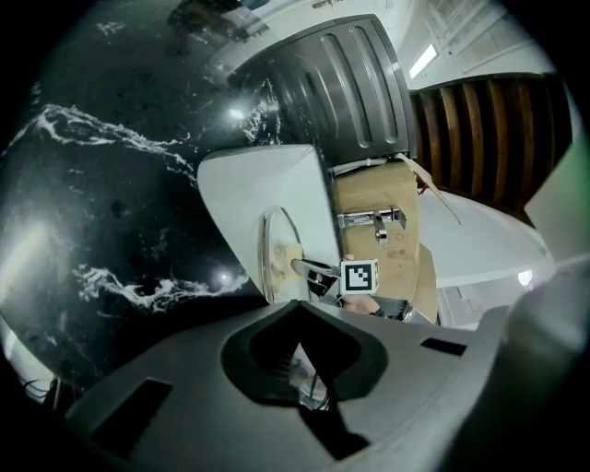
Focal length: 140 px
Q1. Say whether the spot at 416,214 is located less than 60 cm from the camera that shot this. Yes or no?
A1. yes

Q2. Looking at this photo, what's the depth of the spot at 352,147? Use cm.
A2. 43 cm

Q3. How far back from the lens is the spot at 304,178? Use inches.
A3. 13 in

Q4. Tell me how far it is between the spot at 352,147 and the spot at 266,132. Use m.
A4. 0.46 m

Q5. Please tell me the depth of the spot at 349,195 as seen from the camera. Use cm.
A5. 43 cm

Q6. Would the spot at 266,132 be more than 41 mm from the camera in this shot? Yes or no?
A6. yes

